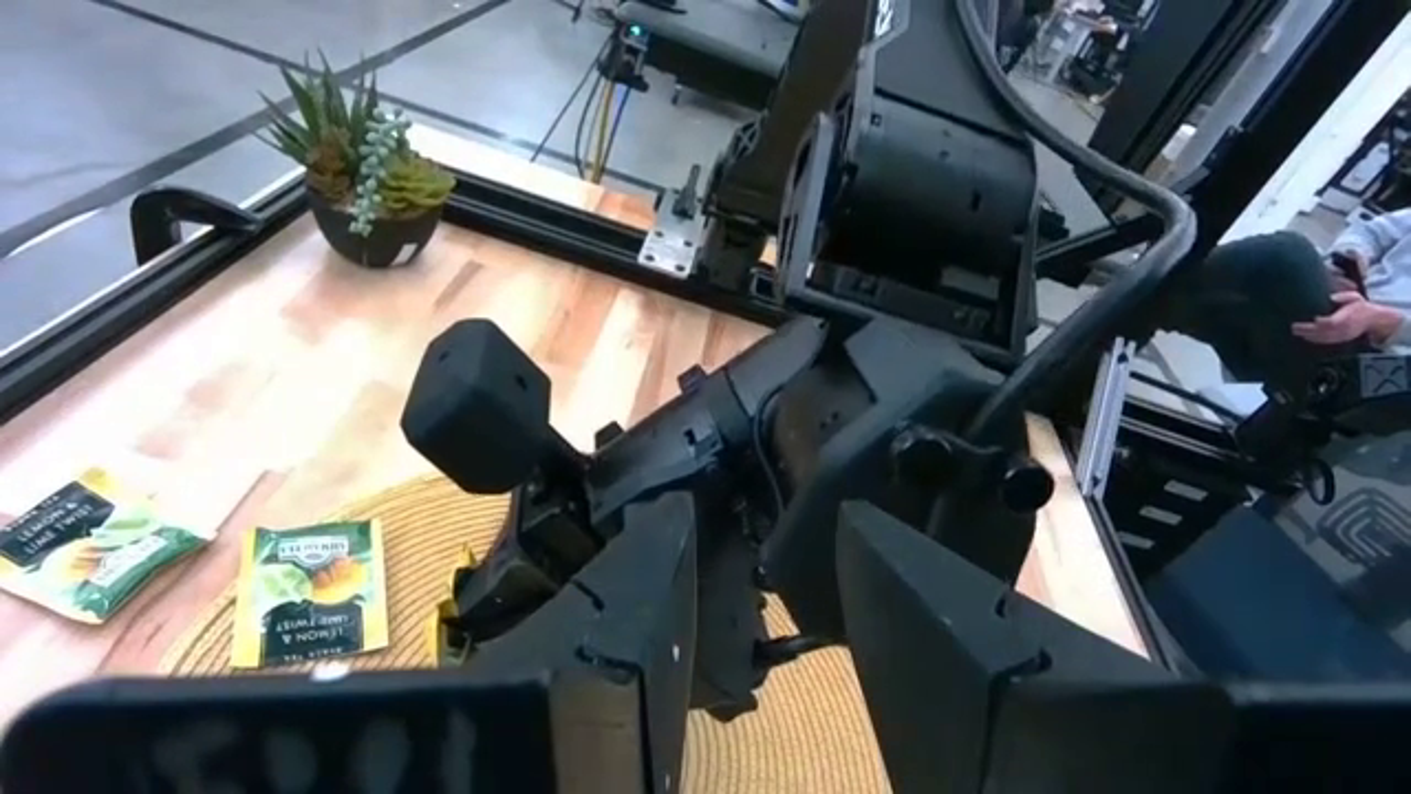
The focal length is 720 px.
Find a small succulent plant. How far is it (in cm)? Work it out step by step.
Position in the image: (345, 140)
Opposite edges: (309, 187), (387, 113)
Size in the image = √((387 - 309)² + (187 - 113)²) = 108 px
Actual size ≈ 8.1 cm
Distance = focal length × actual size / size in the image = 720 × 8.1 / 108 = 54.0 cm
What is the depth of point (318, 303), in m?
0.524
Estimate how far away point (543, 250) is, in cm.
67.0
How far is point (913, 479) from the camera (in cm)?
16.5
